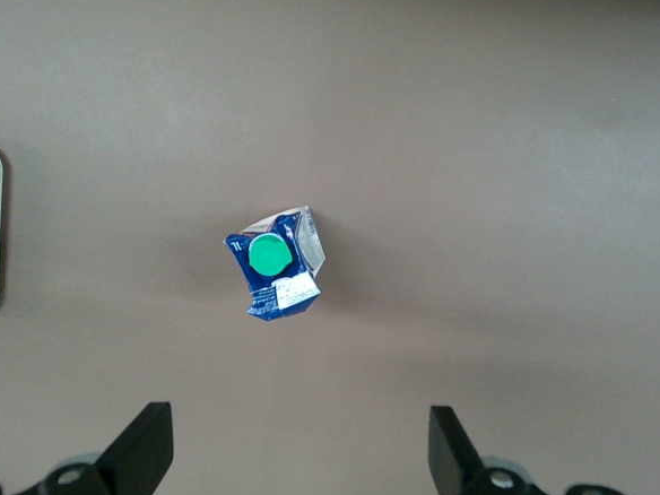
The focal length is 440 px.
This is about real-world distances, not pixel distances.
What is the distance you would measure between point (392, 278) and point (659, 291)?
0.347 m

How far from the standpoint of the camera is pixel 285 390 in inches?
22.29

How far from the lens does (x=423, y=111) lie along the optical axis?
0.528 m

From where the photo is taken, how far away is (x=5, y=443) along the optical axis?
0.573m

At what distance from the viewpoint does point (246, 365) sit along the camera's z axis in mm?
562

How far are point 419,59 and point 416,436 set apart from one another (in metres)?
0.479

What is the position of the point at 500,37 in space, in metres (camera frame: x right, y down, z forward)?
(0.202, -0.249, 0.519)

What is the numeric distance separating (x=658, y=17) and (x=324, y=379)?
1.957 feet

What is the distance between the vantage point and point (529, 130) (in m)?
0.531

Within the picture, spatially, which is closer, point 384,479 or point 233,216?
point 233,216

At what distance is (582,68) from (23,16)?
2.176ft

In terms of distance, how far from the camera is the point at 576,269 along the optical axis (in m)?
0.550

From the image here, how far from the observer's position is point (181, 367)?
562 millimetres

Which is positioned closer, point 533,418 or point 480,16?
point 480,16

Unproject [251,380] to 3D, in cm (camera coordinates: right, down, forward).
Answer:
(-10.2, 17.3, 56.4)

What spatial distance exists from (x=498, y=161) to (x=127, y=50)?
18.28 inches

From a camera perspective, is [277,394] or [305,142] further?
[277,394]

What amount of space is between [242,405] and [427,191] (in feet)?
1.192

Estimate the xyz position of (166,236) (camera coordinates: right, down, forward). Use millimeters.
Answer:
(-203, -13, 544)

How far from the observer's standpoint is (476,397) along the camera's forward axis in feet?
1.864

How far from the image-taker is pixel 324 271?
54.9cm
